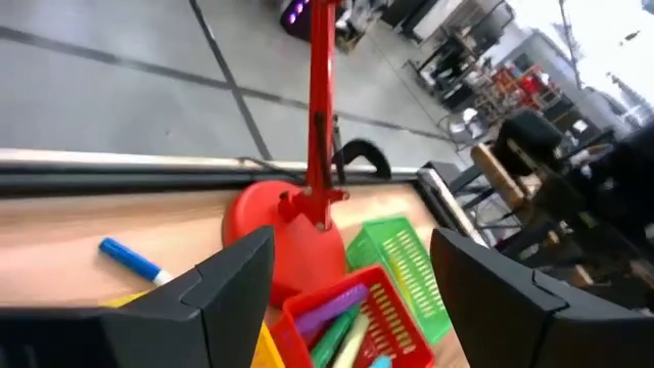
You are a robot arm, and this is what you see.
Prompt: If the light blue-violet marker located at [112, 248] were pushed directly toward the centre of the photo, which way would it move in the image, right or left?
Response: right

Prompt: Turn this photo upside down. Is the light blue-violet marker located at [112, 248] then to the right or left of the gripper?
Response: right

